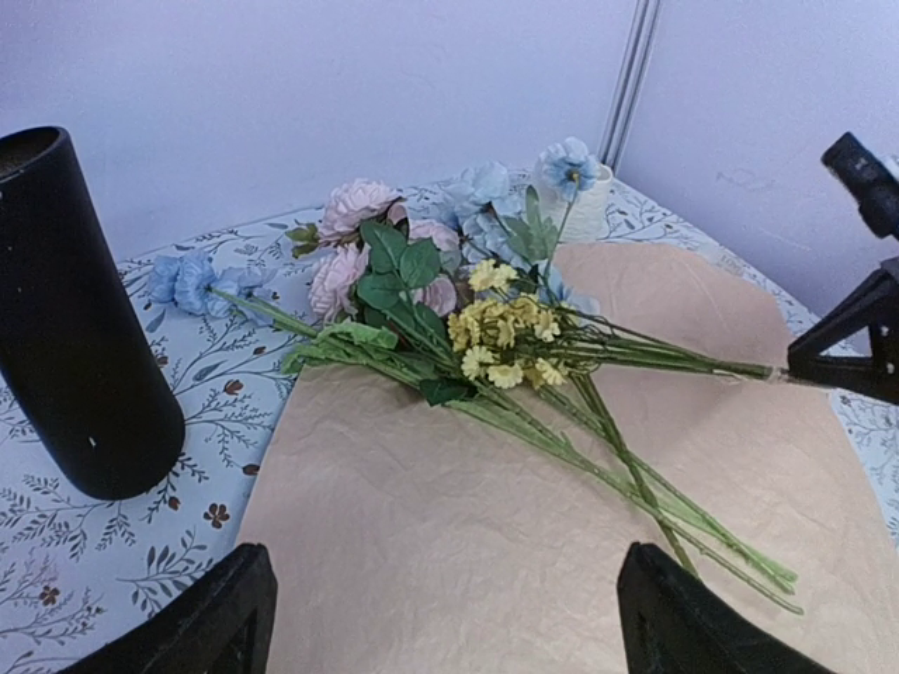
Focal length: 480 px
- I'm wondering whether the green leaf at (419, 263) is less wide than 2 cm. Answer in JSON.
- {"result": false}
- What is the distance between the camera and the black vase, in cm? Round it. Answer in JSON.
- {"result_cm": 19}
- Can you see whether the green leaf at (419, 263) or the pale blue bloom at (566, 160) is farther from the camera? Answer in JSON.
- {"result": "pale blue bloom"}
